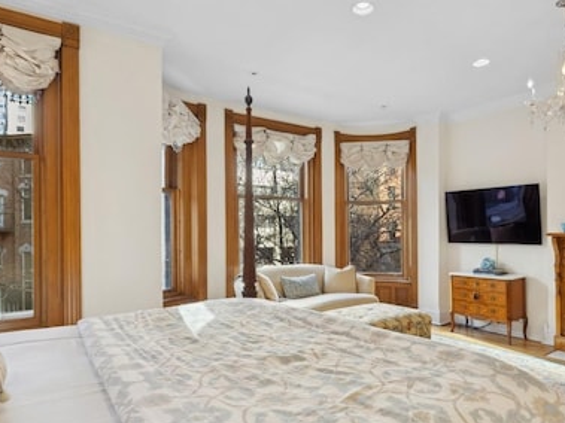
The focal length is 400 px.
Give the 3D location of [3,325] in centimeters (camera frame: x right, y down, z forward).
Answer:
(-184, 77, 279)

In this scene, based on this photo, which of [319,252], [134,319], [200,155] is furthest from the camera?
[319,252]

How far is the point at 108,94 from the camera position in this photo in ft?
10.2

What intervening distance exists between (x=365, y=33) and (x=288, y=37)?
24.0 inches

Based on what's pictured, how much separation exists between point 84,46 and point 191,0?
885 mm

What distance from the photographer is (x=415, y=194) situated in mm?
5345

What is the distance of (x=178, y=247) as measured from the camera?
4520mm

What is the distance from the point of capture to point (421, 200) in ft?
17.3

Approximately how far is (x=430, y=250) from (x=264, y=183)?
2349mm

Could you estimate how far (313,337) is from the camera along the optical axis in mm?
1561

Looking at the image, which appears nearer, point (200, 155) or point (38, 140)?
point (38, 140)

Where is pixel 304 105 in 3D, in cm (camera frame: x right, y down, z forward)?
(29, -129, 488)

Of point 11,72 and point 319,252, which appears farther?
point 319,252

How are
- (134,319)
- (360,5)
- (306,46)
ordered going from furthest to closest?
(306,46) > (360,5) > (134,319)

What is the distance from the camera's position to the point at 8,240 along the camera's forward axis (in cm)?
285

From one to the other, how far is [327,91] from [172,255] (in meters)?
2.49

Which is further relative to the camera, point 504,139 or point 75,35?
point 504,139

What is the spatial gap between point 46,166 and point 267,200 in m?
2.70

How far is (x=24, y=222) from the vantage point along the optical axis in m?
2.90

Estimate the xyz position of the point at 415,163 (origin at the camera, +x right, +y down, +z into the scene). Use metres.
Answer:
(1.83, -0.66, 5.35)

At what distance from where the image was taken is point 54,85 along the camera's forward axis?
9.67 ft

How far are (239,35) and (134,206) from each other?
1.56m

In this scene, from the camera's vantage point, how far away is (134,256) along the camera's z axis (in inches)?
124
